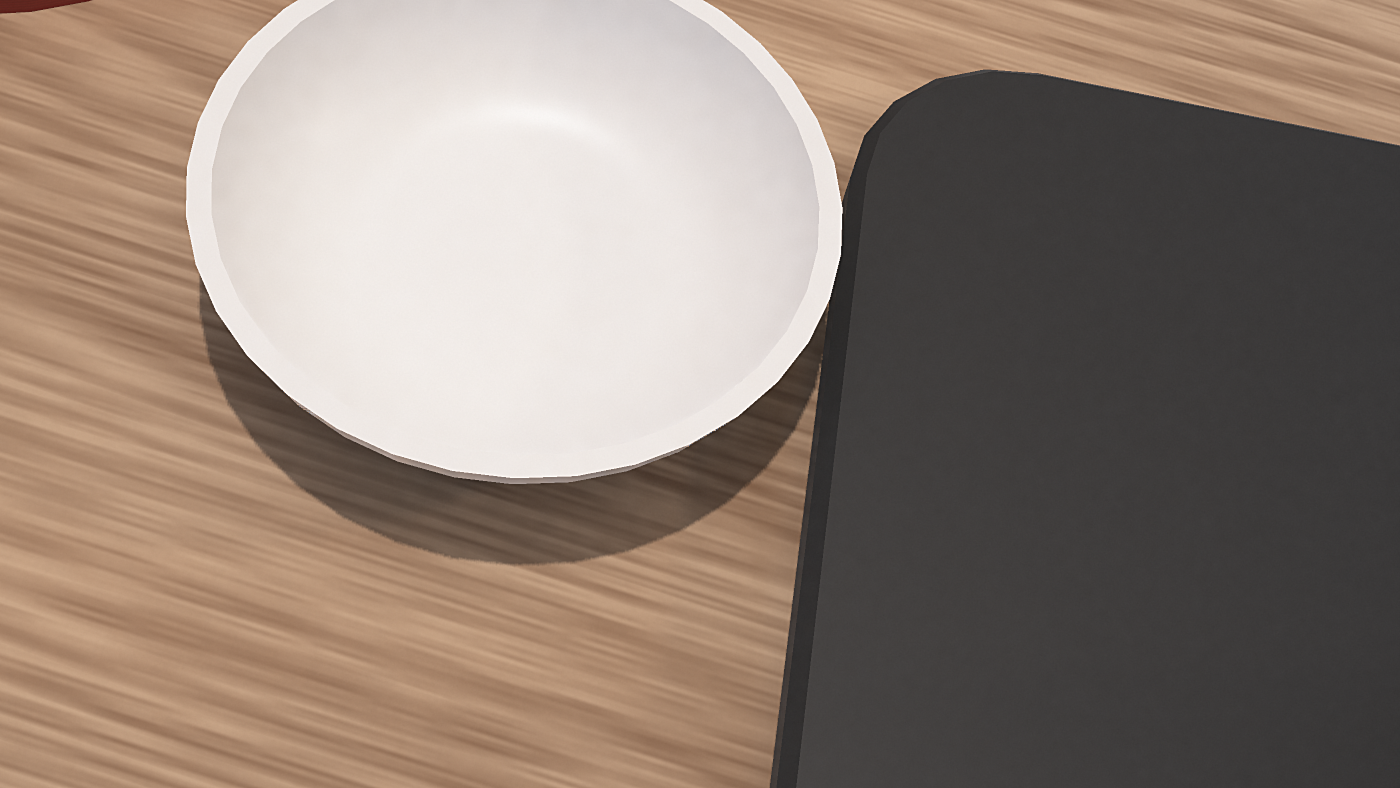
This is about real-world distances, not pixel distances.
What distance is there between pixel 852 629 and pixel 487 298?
0.066 metres

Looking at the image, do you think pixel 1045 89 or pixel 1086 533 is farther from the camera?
pixel 1045 89

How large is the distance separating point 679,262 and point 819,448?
1.35 inches

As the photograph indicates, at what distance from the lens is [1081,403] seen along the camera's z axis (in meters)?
0.256

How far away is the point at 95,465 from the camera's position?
243 millimetres

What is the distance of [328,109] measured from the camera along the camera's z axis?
26.3 centimetres

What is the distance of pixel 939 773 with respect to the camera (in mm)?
227

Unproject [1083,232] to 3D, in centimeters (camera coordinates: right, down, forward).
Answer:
(5.3, -2.2, 27.0)

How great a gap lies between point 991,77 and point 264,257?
4.17 inches

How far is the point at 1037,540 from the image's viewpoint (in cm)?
24.5

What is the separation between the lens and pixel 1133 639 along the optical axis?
24.0cm

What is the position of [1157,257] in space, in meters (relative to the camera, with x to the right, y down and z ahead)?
(0.063, -0.019, 0.270)

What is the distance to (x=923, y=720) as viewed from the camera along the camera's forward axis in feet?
0.756

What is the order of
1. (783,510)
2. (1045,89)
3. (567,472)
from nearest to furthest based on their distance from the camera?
(567,472)
(783,510)
(1045,89)

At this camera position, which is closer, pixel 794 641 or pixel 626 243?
pixel 794 641

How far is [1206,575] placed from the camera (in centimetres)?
24.6

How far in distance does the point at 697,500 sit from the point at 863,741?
4.1 centimetres

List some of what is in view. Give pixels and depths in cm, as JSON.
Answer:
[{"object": "bowl", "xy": [514, 226], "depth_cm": 26.5}]
